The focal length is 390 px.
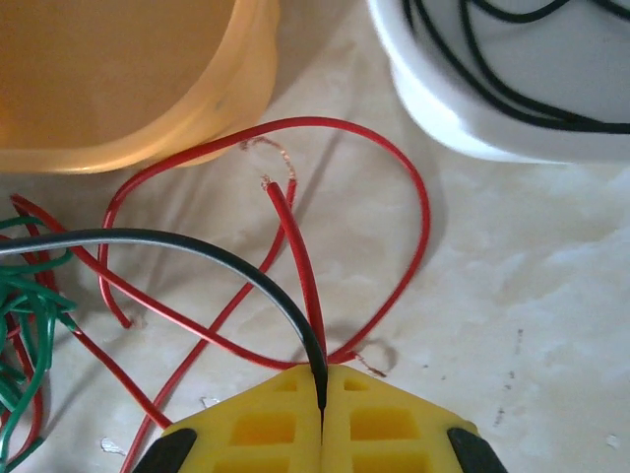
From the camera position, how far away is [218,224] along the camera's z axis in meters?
0.160

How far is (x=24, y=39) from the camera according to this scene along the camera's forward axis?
0.166 metres

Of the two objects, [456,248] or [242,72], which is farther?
[456,248]

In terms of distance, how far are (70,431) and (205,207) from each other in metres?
0.117

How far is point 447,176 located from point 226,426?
0.391 ft

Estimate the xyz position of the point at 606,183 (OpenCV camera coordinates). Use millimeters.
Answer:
(107, -21, 140)

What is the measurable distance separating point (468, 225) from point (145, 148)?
4.50 inches

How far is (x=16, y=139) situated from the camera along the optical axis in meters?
0.166

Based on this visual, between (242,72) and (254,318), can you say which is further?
(254,318)

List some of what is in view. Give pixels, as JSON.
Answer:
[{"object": "black cable", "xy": [197, 241]}]

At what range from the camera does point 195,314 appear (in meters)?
0.162

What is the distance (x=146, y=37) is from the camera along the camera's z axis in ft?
0.521

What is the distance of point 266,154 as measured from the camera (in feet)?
0.514

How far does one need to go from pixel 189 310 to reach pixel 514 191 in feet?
0.450

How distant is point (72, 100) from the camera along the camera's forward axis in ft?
0.536

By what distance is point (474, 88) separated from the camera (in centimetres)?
14.2

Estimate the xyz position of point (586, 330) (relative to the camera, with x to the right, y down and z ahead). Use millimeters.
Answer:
(101, 33, 143)
